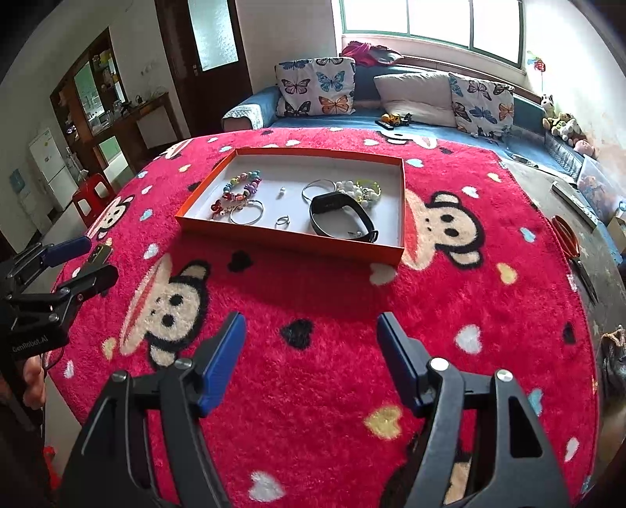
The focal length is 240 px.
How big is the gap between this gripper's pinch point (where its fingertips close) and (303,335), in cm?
8.9

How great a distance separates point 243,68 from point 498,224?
2.25 m

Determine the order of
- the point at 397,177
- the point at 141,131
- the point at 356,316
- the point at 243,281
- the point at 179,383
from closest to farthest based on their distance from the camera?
the point at 179,383 → the point at 356,316 → the point at 243,281 → the point at 397,177 → the point at 141,131

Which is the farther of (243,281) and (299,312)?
(243,281)

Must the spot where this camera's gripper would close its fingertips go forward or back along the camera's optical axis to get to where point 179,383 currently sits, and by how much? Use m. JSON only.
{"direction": "back", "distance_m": 0.068}

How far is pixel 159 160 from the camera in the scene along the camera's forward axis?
54.0 centimetres

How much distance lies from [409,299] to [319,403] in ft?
0.43

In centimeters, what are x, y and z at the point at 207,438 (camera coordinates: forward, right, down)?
(14.7, -9.2, 15.8)

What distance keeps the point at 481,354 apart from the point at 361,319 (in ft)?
0.41

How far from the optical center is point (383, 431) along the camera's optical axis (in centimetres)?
14.5

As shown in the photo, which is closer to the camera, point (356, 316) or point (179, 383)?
point (179, 383)

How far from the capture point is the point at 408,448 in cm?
13.1

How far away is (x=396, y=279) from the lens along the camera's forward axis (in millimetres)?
240

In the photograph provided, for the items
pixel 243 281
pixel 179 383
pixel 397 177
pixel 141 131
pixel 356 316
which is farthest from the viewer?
pixel 141 131

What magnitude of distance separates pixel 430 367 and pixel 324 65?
187.2cm

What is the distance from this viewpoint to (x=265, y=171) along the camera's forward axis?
389 millimetres

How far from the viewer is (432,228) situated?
0.28 metres

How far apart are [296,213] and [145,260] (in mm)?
233

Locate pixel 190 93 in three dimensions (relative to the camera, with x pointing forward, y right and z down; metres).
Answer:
(1.885, -1.317, -1.732)

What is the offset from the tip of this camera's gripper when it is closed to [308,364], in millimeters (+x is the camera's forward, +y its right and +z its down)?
(60, -6, 56)

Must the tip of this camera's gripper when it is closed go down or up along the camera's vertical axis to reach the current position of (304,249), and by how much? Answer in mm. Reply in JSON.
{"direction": "up", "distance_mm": 44}

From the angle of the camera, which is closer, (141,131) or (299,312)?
(299,312)

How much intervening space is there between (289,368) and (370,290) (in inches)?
4.30

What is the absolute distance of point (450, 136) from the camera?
1.20 metres

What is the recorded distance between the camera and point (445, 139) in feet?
3.82

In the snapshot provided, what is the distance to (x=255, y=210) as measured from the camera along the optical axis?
32.5 cm

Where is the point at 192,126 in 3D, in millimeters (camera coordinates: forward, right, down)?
(2110, -1326, -1412)
